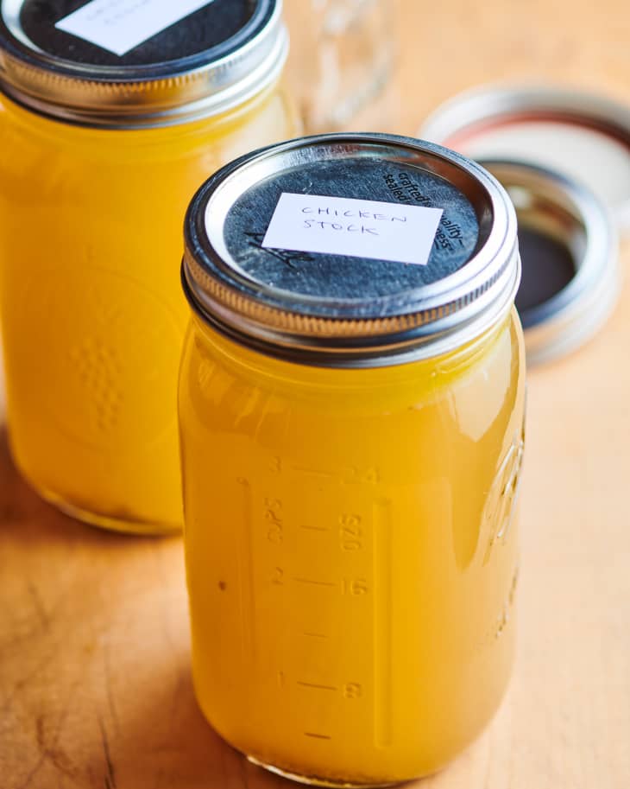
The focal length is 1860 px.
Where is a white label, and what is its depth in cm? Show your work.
Location: (354, 228)
Endpoints: (269, 223), (435, 233)
Size in pixels = √((435 - 269)² + (233 - 223)²) = 166 px
Real size ≈ 4.5 cm
Distance = focal length · real size / size in pixels = 1860 · 4.5 / 166 = 50.4 cm
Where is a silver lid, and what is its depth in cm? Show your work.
Location: (350, 282)
Endpoints: (185, 253), (516, 253)
Size in pixels = 516 - 185 = 331 px
Real size ≈ 8.8 cm
Distance = focal length · real size / size in pixels = 1860 · 8.8 / 331 = 49.5 cm
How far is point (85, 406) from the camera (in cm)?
63.4
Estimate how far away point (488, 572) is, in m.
0.541
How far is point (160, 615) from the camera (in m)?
0.636
